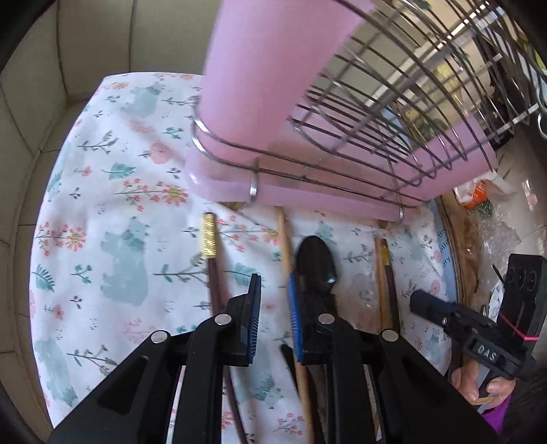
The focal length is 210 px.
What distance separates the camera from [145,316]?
0.113 m

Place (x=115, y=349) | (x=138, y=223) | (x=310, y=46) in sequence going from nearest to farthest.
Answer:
(x=310, y=46) → (x=115, y=349) → (x=138, y=223)

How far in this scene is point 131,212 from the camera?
13.1 cm

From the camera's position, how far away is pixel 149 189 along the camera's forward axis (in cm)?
14.2

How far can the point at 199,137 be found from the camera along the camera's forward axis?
0.407 feet

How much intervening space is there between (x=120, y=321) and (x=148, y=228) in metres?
0.071

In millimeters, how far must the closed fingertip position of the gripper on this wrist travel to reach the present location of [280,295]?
33

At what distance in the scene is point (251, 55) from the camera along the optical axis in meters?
0.065

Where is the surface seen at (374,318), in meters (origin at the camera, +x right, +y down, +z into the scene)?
(0.105, 0.097, 0.185)

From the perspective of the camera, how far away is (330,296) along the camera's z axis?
0.167 meters

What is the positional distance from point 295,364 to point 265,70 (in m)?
0.188

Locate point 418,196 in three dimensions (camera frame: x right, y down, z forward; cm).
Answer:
(16.0, -3.2, 19.1)

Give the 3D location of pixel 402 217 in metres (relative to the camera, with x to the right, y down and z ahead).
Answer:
(0.147, -0.009, 0.207)

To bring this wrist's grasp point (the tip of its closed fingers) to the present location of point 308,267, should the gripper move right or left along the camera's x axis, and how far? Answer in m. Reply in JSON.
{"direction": "right", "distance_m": 0.029}

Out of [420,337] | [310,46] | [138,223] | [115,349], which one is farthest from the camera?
[420,337]

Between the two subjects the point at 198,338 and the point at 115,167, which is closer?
the point at 198,338

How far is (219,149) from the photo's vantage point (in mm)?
124

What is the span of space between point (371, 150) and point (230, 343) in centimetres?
23.0

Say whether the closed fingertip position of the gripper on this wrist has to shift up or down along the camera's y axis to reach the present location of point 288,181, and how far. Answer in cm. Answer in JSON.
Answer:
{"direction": "up", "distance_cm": 6.8}

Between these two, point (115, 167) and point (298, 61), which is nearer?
point (298, 61)

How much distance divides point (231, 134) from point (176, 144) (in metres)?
0.081

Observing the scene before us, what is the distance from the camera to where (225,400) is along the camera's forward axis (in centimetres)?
11.0

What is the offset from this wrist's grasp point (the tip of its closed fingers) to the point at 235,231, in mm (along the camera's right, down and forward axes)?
(-29, -30, 27)

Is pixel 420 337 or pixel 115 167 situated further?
pixel 420 337

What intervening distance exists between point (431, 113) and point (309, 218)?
436mm

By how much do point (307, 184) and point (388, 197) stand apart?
10.3 cm

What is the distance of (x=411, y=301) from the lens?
157mm
